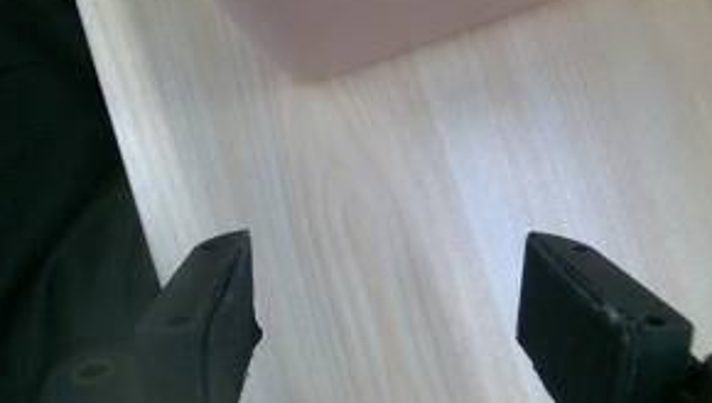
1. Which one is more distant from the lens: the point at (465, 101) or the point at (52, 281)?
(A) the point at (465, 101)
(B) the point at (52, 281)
B
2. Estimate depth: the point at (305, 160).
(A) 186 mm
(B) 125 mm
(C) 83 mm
A
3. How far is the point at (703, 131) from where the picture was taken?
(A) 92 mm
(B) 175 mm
B
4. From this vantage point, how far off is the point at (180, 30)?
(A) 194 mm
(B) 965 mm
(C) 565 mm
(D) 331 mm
A
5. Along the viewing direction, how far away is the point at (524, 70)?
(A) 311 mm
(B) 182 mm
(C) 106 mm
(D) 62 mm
B
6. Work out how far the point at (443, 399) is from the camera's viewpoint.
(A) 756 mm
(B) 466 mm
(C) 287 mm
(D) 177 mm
D
